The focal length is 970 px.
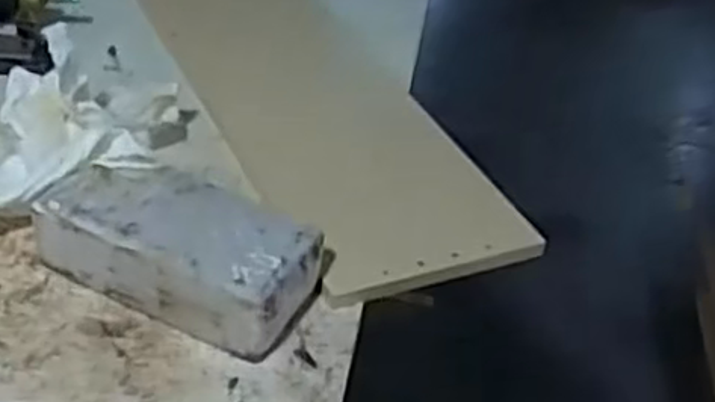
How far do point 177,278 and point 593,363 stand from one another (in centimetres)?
147.9

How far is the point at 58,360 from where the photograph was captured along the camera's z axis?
68.6cm

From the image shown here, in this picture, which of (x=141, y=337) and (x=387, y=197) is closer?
(x=141, y=337)

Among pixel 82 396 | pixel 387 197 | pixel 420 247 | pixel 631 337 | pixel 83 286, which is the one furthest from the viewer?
pixel 631 337

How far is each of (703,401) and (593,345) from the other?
0.237 meters

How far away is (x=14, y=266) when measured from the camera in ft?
2.491

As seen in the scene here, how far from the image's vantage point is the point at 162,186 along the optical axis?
0.756 metres

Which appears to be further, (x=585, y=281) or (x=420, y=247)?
(x=585, y=281)

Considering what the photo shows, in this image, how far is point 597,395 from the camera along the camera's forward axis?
78.11 inches

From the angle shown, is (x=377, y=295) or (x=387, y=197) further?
(x=387, y=197)

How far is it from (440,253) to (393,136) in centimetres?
20.6

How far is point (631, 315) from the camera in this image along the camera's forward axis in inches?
79.97

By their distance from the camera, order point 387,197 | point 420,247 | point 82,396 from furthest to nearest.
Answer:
point 387,197, point 420,247, point 82,396

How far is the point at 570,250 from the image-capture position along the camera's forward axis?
2.111 meters

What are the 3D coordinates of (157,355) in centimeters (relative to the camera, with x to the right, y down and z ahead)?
(-14.6, 11.3, 70.0)

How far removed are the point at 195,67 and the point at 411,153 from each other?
0.937 feet

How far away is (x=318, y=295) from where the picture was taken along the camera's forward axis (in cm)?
76.9

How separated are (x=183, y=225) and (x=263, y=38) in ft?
1.437

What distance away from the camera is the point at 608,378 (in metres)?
1.984

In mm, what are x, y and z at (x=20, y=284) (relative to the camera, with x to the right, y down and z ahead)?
(-263, 66, 744)

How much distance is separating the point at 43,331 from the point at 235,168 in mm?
272

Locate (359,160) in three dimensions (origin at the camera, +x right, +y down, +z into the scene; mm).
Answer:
(1, -40, 964)

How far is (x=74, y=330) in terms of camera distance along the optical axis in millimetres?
712
